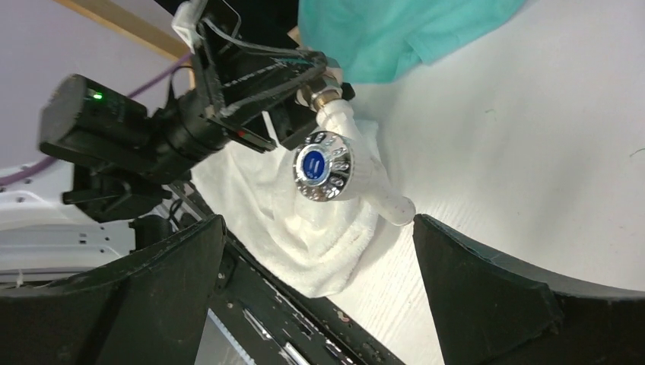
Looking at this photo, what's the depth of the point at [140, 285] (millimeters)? 80
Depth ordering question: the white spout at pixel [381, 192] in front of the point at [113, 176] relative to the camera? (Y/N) Y.
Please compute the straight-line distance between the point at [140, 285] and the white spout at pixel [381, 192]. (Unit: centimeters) 14.6
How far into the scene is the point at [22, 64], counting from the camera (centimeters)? 57.0
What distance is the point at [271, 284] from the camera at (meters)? 0.516
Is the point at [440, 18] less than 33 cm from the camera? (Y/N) N.
